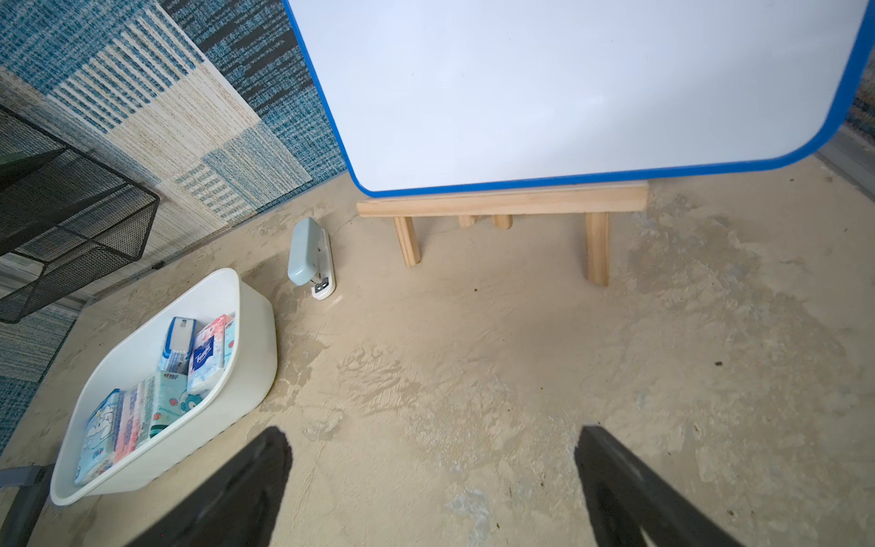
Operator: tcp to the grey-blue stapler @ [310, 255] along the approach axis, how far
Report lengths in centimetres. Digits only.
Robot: 25.9
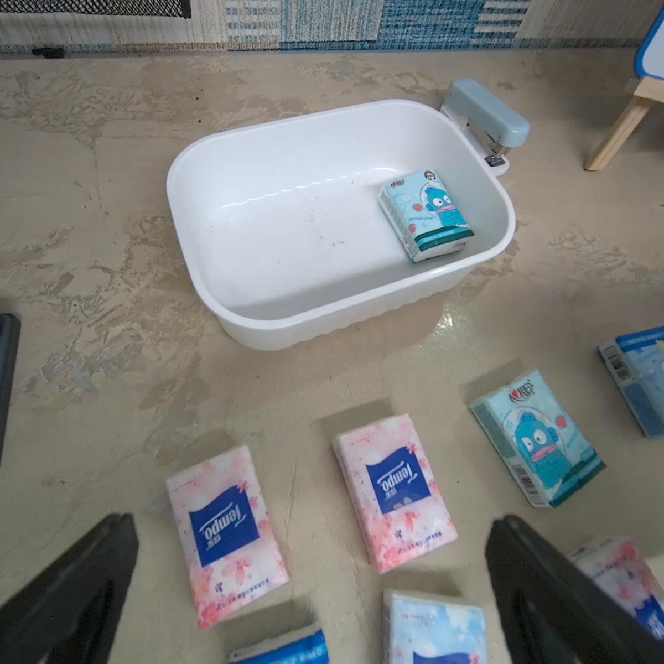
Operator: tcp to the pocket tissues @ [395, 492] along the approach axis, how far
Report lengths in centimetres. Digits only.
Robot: 9.1
